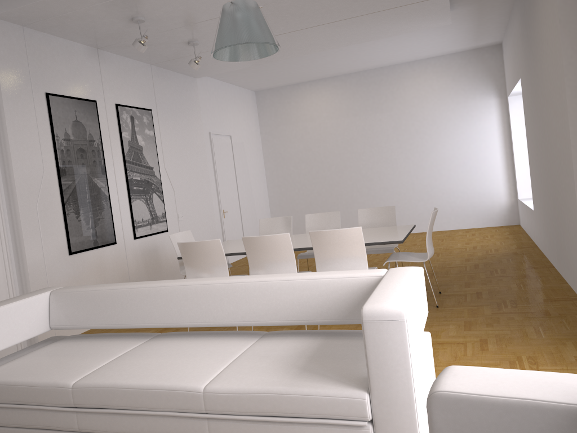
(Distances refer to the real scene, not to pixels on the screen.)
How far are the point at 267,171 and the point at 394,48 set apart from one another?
4.01 meters

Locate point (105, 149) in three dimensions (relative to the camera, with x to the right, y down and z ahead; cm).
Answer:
(-227, -70, 620)

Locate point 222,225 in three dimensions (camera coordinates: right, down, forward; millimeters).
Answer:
(-1217, 363, 9186)

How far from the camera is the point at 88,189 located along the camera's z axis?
5.83 meters

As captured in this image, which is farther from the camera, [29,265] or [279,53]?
[279,53]

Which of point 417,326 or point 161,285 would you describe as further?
point 161,285

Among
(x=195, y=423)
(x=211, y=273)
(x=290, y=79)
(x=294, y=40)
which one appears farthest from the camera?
(x=290, y=79)

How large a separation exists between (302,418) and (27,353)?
2.05 m

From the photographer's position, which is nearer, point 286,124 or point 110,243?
point 110,243

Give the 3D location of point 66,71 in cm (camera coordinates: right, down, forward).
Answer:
(-254, -153, 572)

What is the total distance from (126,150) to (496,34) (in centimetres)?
661

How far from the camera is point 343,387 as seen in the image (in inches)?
80.8

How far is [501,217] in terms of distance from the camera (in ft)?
32.3

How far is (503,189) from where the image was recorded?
9784mm

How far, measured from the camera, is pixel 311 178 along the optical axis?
1107 centimetres

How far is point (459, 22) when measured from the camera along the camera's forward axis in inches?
304

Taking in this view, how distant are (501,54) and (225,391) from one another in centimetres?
935

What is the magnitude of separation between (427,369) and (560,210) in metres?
3.53

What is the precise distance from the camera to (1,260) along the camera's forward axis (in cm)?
488

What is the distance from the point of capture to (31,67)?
5.25m

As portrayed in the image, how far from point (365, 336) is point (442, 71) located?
356 inches

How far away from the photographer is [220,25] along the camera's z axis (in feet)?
10.4

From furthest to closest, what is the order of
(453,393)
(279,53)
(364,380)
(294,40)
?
(279,53) > (294,40) > (364,380) > (453,393)
